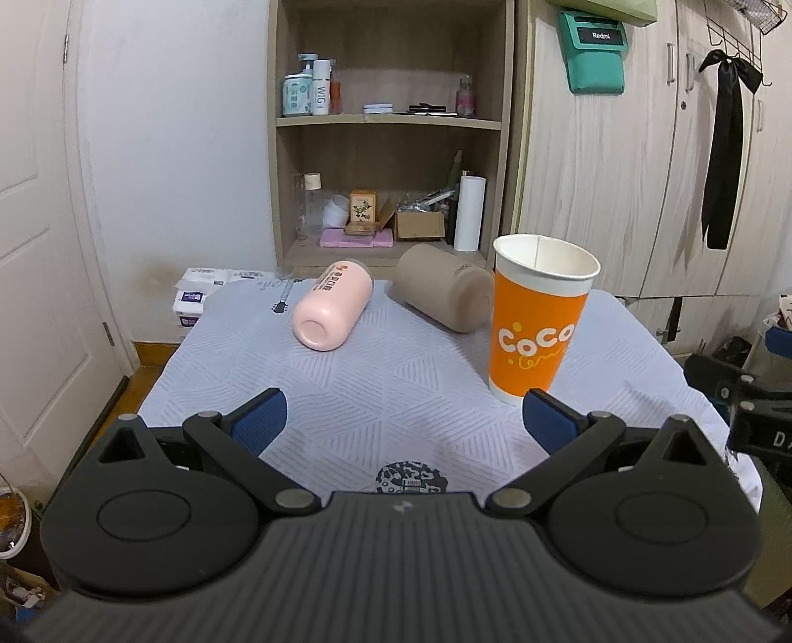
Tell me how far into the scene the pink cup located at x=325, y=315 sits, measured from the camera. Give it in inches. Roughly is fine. 13 in
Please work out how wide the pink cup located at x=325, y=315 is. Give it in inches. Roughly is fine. 2 in
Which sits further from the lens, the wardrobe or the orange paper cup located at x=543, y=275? the wardrobe
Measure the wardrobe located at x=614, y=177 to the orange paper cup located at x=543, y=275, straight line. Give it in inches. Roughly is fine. 24 in
